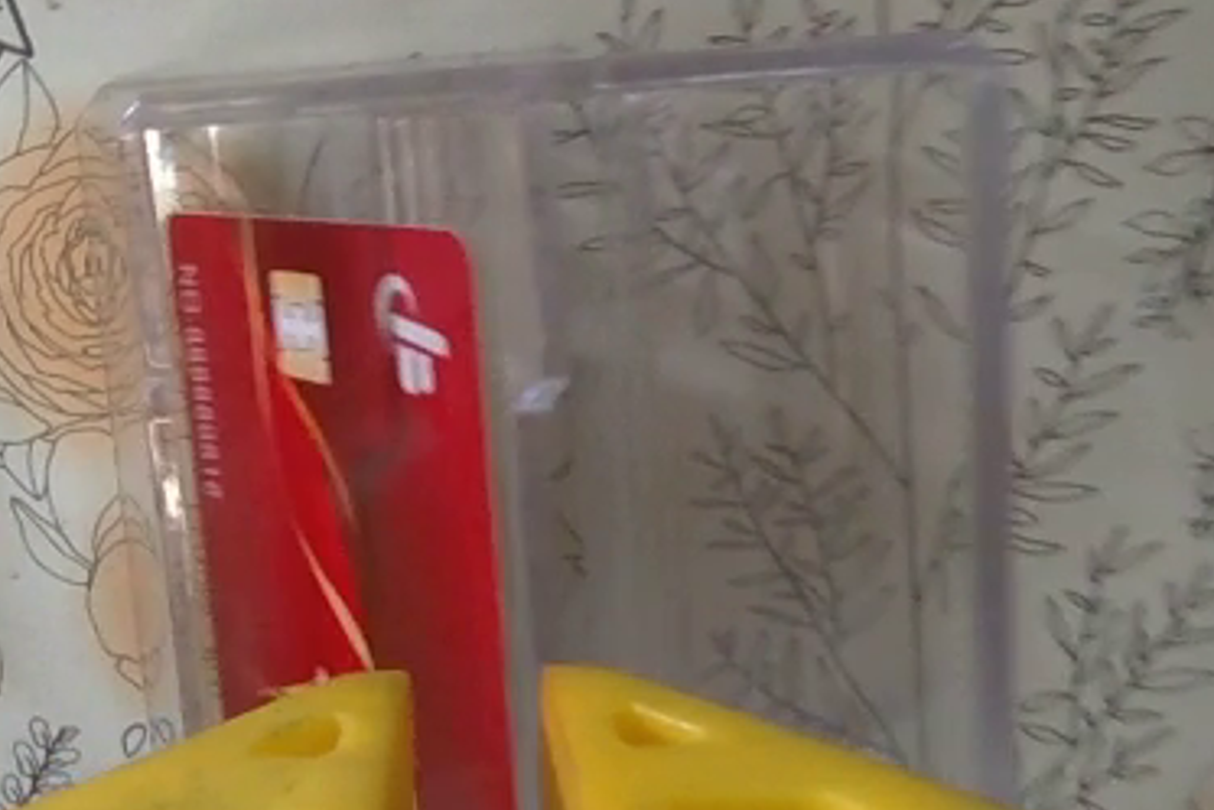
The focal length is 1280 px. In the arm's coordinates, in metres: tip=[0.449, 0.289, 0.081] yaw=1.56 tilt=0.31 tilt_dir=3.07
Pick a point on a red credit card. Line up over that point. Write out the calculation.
Red credit card: at (333, 333)
Spot straight below the gripper: (460, 465)
Offset right in the picture ≈ -0.012 m
Offset up in the picture ≈ 0.025 m
Picture right, in the arm's axes = (cos(yaw), sin(yaw)) = (cos(1.56), sin(1.56)) = (0.011, 1.000)
Picture up, in the arm's axes = (-sin(yaw), cos(yaw)) = (-1.000, 0.011)
Move = offset right * picture right + offset up * picture up = -0.012 * (0.011, 1.000) + 0.025 * (-1.000, 0.011) = (-0.025, -0.012) m
Goal = tip + move = (0.449, 0.289) + (-0.025, -0.012) = (0.424, 0.277) m
Length of the move = sqrt((-0.025)^2 + (-0.012)^2) = 0.028 m
Lined up already (within 0.02 m)? 0.028 >= 0.02, so no
